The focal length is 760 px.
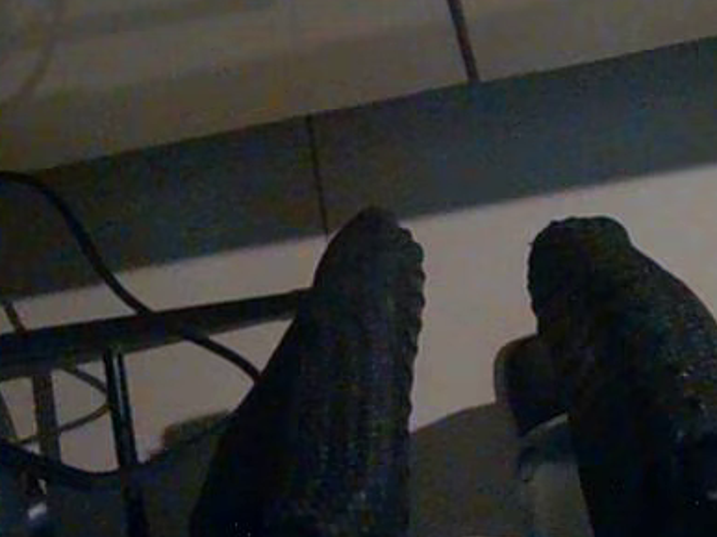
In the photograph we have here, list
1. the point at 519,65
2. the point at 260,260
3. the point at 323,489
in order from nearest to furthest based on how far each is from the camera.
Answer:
the point at 323,489 → the point at 519,65 → the point at 260,260

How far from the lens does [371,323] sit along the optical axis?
0.253ft

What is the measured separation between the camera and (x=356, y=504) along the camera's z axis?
2.47 inches

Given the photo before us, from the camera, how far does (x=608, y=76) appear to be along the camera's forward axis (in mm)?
601

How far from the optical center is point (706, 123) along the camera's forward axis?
0.586 metres

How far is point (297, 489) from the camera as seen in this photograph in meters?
0.063

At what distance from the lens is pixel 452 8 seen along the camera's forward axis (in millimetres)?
422

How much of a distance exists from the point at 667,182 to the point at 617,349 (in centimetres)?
58.3

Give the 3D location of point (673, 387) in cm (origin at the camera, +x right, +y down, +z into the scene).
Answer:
(2.7, 1.0, 6.4)

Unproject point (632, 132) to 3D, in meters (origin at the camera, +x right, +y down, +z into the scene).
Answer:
(0.226, -0.112, 0.599)

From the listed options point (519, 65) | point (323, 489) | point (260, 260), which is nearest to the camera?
point (323, 489)

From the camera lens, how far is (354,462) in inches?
2.54

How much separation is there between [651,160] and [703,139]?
45 millimetres

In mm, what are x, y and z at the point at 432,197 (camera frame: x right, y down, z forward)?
(64, -61, 641)

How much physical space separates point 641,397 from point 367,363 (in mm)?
25

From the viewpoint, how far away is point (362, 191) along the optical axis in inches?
25.77

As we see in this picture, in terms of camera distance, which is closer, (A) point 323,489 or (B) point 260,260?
(A) point 323,489

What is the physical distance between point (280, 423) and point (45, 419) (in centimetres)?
65.3

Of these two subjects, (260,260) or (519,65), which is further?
(260,260)

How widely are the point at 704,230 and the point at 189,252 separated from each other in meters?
0.437

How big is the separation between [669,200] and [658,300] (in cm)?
58.1

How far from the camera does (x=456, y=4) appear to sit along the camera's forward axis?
416 mm
